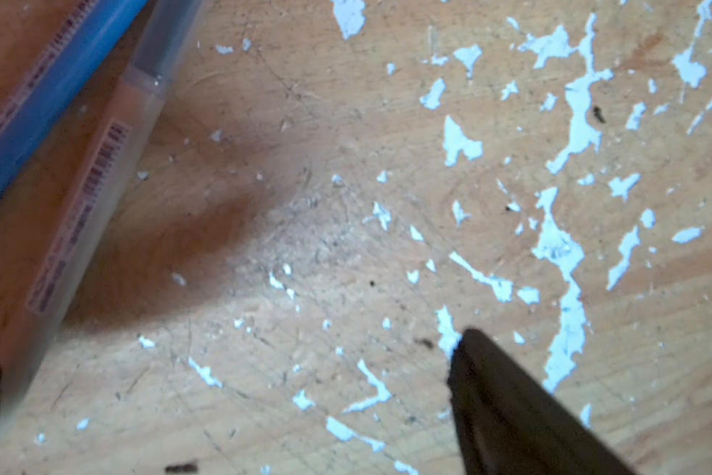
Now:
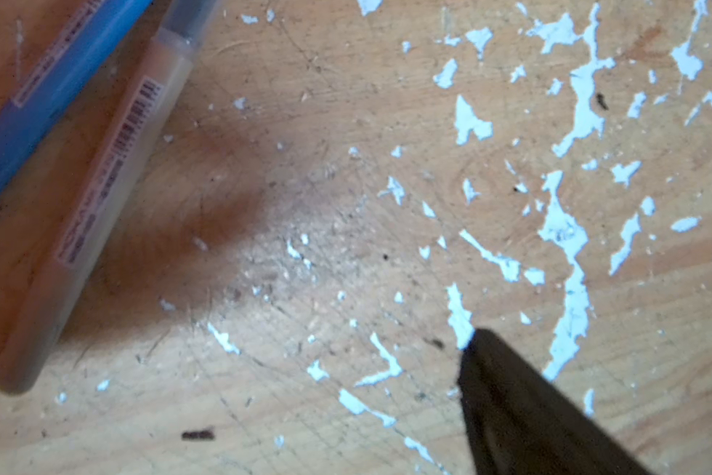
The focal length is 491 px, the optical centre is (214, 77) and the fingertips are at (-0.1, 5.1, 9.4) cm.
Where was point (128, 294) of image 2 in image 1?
[106, 332]
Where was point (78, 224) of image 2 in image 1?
[47, 271]
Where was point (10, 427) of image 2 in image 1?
out of view
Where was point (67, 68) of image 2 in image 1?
[31, 113]
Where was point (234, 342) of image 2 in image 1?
[216, 375]
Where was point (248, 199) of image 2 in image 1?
[227, 232]
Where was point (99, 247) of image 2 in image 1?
[70, 293]
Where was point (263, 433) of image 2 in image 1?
[248, 463]
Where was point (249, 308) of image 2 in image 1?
[231, 341]
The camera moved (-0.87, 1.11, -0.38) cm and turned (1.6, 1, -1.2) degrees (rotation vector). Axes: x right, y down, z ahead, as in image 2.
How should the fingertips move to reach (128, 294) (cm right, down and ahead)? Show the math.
Same point in image 1: (106, 332)
Lens distortion: small
Without the rotation = (106, 332) rotated by (-1.6, -1, 1.2) degrees = (90, 348)
Parallax in y = 348 - 294 = 54 px
Pixels from centre = 348 - 77 = 271 px
Depth = (focal length × move down - pixels from centre × move ahead) / parallax = (491 × 1.11 - 271 × (-0.38)) / 54 = (545.01 - (-102.98)) / 54 = 647.99 / 54 = 12.0 cm
Right of the camera ≈ -2.1 cm
Down from the camera ≈ 5.0 cm
From the fingertips = (right, down, depth) - fingertips = (-2.1, 5.0, 12.0) - (-0.1, 5.1, 9.4) = (-2.0, -0.1, 2.6) cm
Between the fingers? no
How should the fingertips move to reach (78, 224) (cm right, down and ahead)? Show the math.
Same point in image 1: (47, 271)
Lens distortion: small
Without the rotation = (47, 271) rotated by (-1.6, -1, 1.2) degrees = (31, 285)
Parallax in y = 285 - 224 = 61 px
Pixels from centre = 285 - 77 = 208 px
Depth = (focal length × move down - pixels from centre × move ahead) / parallax = (491 × 1.11 - 208 × (-0.38)) / 61 = (545.01 - (-79.04)) / 61 = 624.05 / 61 = 10.2 cm
Right of the camera ≈ -2.8 cm
Down from the camera ≈ 2.9 cm
From the fingertips = (right, down, depth) - fingertips = (-2.8, 2.9, 10.2) - (-0.1, 5.1, 9.4) = (-2.7, -2.2, 0.8) cm
Between the fingers? no
